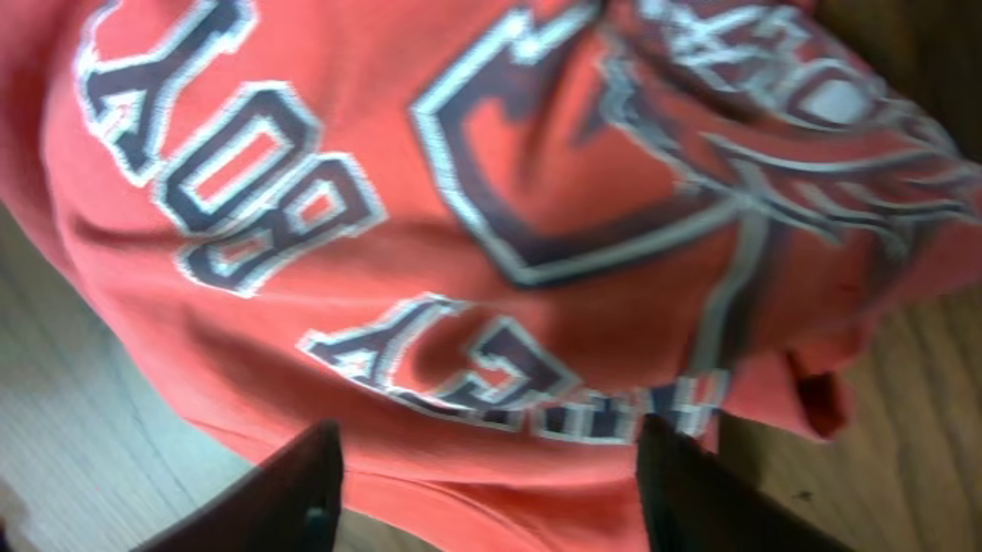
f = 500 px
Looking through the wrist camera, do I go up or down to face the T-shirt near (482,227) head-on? up
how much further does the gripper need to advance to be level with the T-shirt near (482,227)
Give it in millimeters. 68
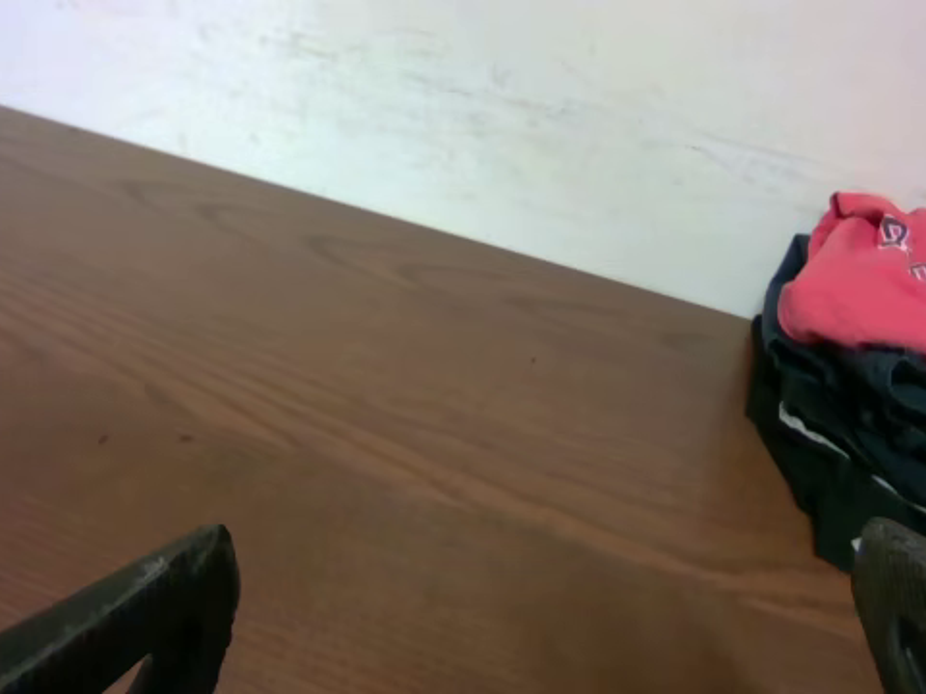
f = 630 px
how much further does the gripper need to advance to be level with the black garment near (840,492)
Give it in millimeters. 228
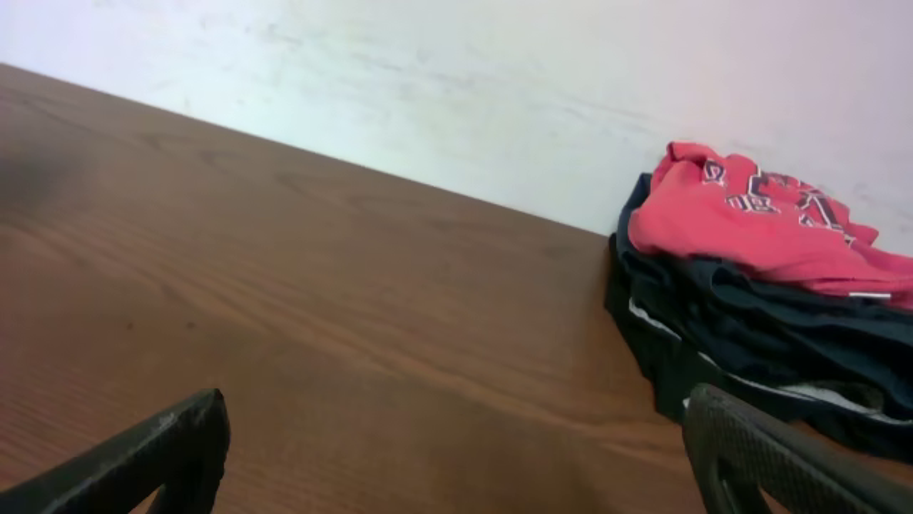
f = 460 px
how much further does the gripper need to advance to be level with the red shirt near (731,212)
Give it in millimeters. 293
